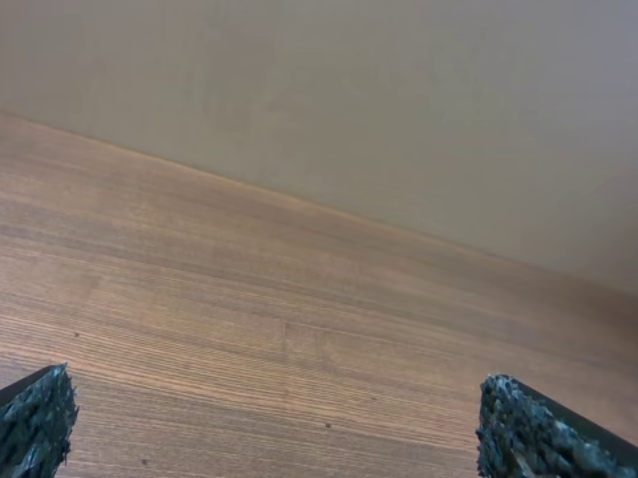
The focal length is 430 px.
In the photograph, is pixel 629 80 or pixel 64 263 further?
pixel 629 80

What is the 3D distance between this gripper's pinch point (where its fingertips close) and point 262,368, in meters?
0.246

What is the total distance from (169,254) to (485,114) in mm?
463

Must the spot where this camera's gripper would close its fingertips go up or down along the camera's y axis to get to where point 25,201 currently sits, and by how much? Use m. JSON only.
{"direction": "up", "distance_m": 0.071}

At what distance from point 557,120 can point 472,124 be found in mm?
120

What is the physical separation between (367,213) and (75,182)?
0.401 meters

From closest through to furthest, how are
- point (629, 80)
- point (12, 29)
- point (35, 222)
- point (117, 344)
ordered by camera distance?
point (117, 344) < point (35, 222) < point (12, 29) < point (629, 80)

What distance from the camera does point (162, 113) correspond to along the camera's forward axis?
55.7cm

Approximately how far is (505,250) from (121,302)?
1.982ft

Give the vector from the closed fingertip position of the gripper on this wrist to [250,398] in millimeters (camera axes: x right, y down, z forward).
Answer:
(-40, 79, 207)

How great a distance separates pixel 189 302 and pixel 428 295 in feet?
0.960

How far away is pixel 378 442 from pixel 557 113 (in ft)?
1.731

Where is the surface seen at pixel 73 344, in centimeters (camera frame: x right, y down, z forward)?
(-16.8, 7.2, 28.1)

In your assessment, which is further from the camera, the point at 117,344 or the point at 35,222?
the point at 35,222

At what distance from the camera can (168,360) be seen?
0.301m

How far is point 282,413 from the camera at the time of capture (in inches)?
11.88

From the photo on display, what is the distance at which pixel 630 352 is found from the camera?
595 mm

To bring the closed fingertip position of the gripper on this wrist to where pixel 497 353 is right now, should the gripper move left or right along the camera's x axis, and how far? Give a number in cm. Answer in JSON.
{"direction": "right", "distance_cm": 19.7}

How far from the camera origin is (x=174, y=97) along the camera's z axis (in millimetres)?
549

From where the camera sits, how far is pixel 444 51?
56.2 cm

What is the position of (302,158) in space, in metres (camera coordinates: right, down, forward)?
(-0.025, -0.113, 0.609)

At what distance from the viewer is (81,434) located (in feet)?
0.769

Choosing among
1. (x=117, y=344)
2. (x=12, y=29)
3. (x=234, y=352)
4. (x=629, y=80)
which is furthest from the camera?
(x=629, y=80)

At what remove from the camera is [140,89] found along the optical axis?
539 mm

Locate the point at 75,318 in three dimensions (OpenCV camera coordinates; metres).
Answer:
(-0.178, 0.058, 0.300)

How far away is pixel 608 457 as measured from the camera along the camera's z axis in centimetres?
6.5

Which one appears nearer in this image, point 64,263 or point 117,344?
point 117,344
